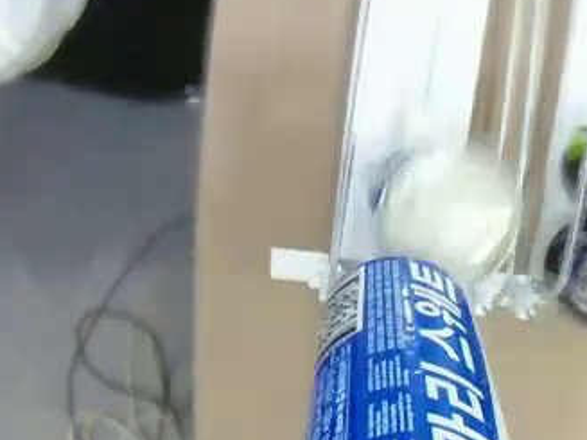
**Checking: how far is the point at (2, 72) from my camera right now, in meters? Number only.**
0.774

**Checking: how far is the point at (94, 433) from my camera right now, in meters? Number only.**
1.374

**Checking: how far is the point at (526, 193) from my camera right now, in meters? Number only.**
0.359

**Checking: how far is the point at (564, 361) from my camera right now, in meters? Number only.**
0.378

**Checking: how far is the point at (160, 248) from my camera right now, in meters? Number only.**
1.320

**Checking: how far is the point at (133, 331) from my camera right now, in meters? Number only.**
1.342

